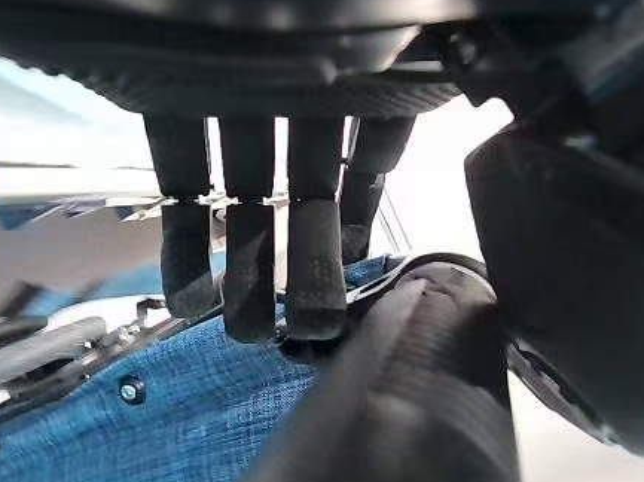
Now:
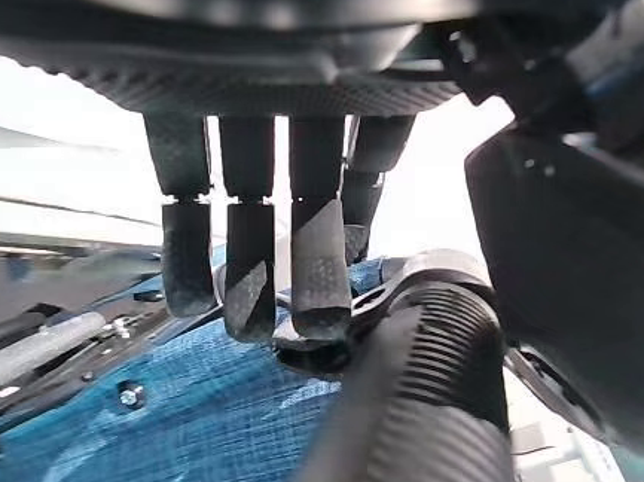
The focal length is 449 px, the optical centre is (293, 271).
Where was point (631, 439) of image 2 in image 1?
on the gripper
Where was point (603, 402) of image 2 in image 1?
on the gripper
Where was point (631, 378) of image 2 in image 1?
on the gripper
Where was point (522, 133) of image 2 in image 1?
on the gripper
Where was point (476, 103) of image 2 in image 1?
on the gripper
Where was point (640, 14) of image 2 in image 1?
on the gripper
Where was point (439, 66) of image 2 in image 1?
on the gripper
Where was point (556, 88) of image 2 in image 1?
on the gripper
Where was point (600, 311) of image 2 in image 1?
on the gripper
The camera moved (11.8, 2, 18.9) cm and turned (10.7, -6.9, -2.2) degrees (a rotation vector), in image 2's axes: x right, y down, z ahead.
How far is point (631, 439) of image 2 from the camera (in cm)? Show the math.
Same point in image 1: it moves with the camera, so can't triangulate
Depth ≈ 6.9 cm
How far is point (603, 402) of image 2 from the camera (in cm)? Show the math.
Same point in image 1: it moves with the camera, so can't triangulate
Depth ≈ 7.0 cm
